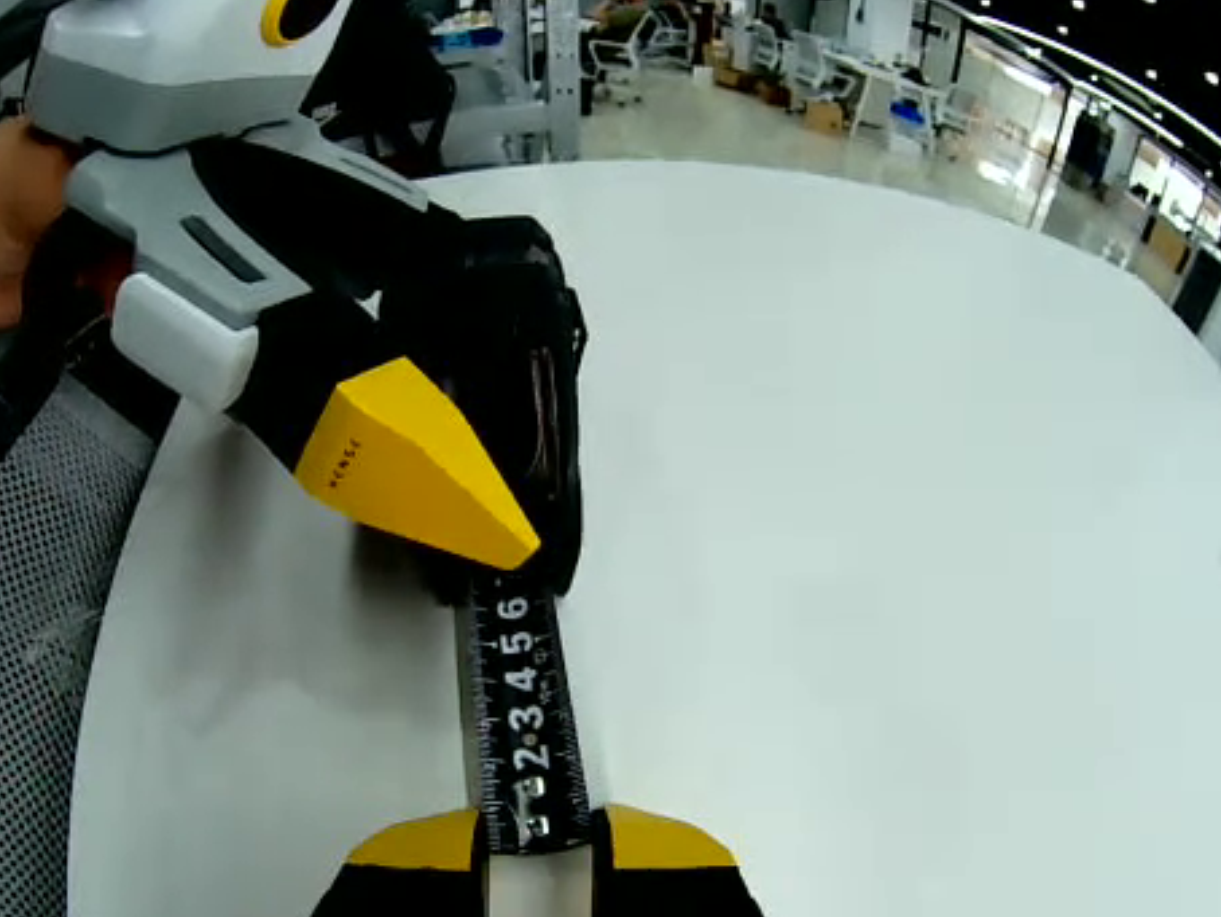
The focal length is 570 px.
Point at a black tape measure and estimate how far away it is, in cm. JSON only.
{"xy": [531, 797], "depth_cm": 10.9}
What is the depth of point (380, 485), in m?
0.107
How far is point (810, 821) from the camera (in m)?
0.121
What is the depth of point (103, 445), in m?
0.203
